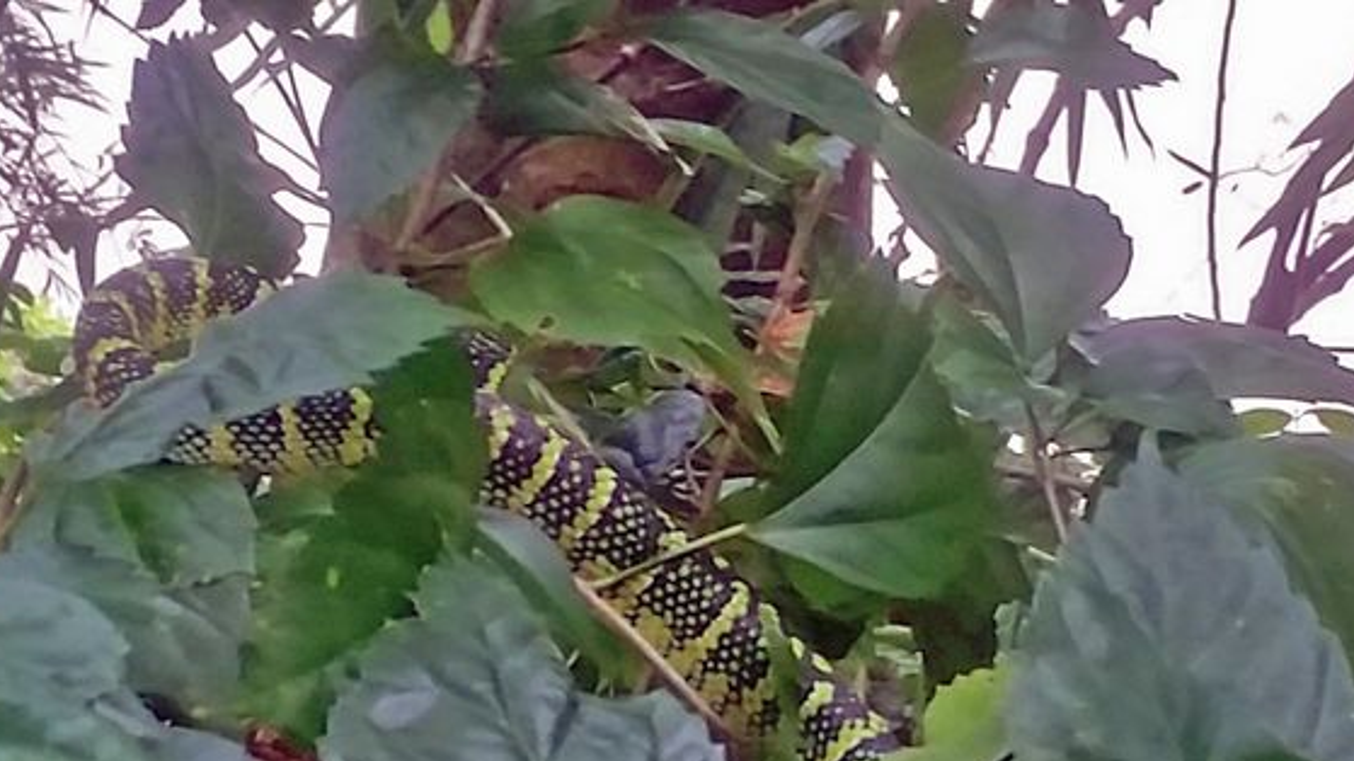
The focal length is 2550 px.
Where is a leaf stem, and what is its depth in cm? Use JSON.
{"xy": [672, 556], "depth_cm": 78.6}
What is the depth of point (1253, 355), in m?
0.86
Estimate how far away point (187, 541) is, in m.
0.71
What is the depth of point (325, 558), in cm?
70.0
